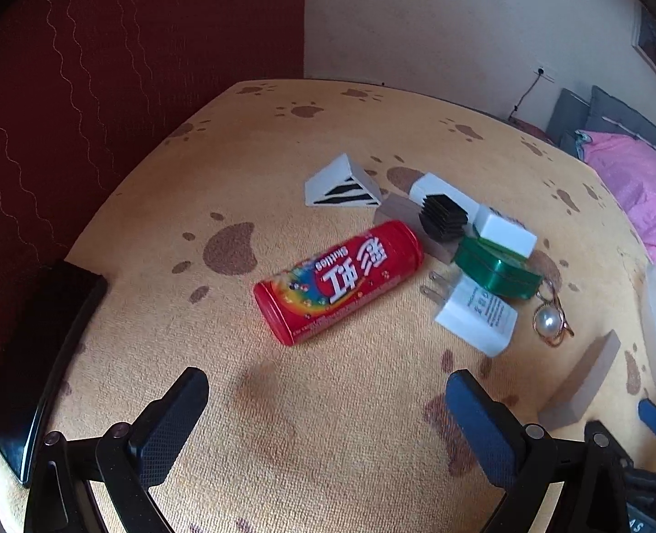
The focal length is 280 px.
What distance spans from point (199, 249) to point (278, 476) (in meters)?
0.141

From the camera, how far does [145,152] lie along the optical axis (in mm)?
256

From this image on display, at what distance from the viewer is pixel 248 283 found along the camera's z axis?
6.20 inches

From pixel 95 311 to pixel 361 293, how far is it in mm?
168

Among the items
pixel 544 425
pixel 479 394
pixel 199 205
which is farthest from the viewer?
pixel 199 205

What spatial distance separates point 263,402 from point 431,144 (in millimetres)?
296

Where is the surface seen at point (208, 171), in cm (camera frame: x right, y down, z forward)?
(-10.6, -8.6, 22.6)

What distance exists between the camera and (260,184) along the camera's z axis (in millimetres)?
215

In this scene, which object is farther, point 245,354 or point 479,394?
point 245,354

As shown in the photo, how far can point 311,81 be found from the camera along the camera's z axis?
1.334ft

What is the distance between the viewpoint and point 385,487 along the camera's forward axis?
0.313 feet

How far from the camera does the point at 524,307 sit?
0.159 m

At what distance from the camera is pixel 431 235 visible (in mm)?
168

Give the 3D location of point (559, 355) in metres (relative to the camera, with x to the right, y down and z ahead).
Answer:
(0.159, 0.056, 0.138)

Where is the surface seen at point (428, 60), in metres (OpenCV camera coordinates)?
(0.538, -1.125, 1.156)

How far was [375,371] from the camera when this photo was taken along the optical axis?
13.1cm

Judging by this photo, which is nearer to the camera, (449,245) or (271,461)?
(271,461)

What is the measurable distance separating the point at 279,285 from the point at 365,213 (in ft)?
0.330

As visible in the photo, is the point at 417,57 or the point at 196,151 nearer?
the point at 196,151

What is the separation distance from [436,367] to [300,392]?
0.071 meters

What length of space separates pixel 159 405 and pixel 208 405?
0.047m

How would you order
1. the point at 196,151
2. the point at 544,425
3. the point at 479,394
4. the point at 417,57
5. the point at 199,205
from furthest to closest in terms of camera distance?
1. the point at 417,57
2. the point at 196,151
3. the point at 199,205
4. the point at 544,425
5. the point at 479,394

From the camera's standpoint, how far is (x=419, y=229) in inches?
6.88
